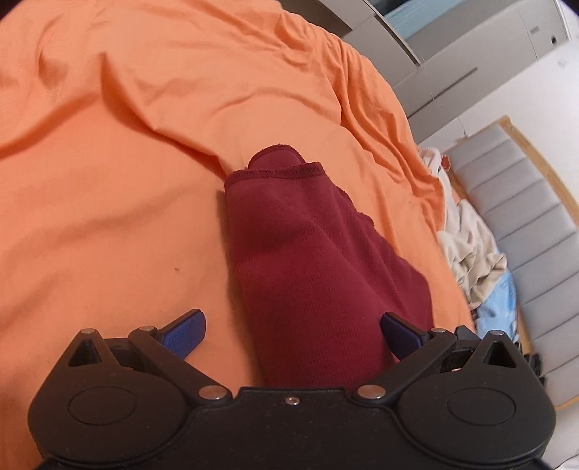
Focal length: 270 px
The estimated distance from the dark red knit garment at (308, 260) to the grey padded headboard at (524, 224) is 1257 mm.
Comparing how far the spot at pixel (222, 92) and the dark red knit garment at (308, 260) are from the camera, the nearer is the dark red knit garment at (308, 260).
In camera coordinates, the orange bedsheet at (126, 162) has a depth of 153 mm.
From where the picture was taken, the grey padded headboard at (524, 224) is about 877 mm away.
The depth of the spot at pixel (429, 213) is 683 mm.
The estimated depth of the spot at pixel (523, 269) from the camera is 834 mm.
